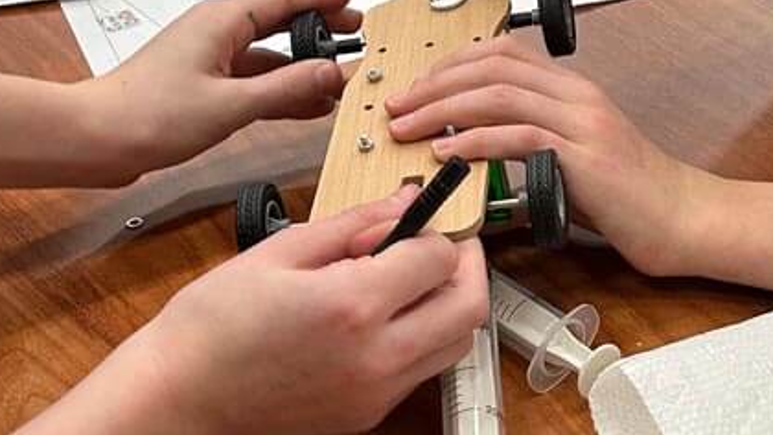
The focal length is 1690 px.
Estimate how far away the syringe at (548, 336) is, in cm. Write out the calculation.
Edge pixels: (491, 310), (620, 358)
True size ≈ 6.1 cm
Apparent size = sqrt((620 - 491)^2 + (358 - 310)^2) = 138 px
Depth = focal length * true size / apparent size = 1690 * 6.1 / 138 = 74.7 cm
